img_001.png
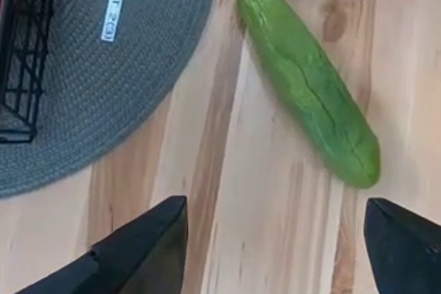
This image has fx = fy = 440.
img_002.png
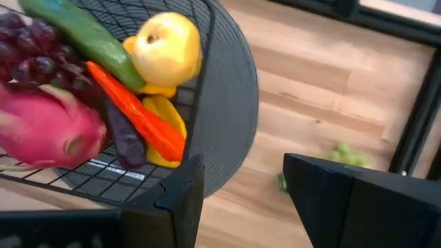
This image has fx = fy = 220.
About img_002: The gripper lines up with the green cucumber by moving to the left.
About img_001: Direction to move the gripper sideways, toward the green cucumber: right.
